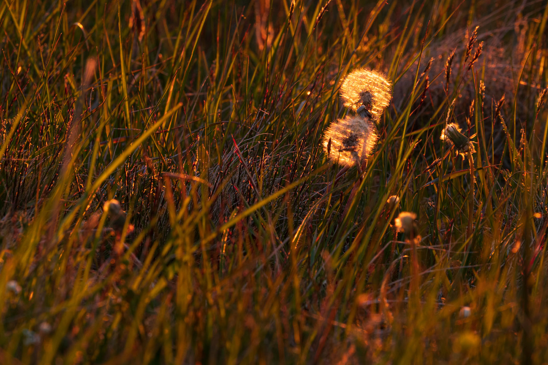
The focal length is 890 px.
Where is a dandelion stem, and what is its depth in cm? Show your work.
Pixel: (470, 194)
Opposite edges: (466, 237), (471, 151)
Apparent size = √((471 - 466)² + (237 - 151)²) = 86 px
Actual size ≈ 6.9 cm
Depth = focal length · actual size / apparent size = 890 · 6.9 / 86 = 71.4 cm
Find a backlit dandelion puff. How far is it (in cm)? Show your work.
Pixel: (349, 140)
Opposite edges: (327, 154), (372, 127)
Apparent size = √((372 - 327)² + (154 - 127)²) = 52 px
Actual size ≈ 4.2 cm
Depth = focal length · actual size / apparent size = 890 · 4.2 / 52 = 71.9 cm
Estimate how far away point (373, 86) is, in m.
0.74
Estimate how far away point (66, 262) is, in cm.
59.6
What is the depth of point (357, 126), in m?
0.71
